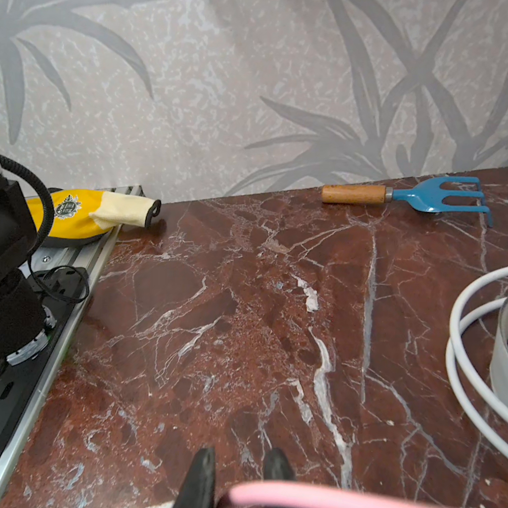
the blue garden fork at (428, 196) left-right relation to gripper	right
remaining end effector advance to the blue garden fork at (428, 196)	34.6 cm
